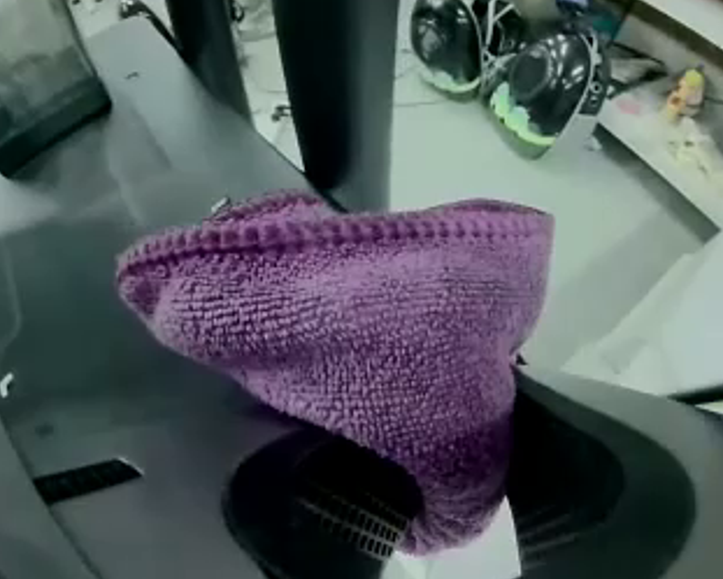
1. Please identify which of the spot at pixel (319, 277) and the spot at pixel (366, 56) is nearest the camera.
spot at pixel (319, 277)
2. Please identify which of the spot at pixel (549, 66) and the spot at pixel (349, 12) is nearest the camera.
spot at pixel (349, 12)
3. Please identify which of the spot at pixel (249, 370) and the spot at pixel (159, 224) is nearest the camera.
spot at pixel (249, 370)
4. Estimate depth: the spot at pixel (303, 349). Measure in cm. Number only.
8
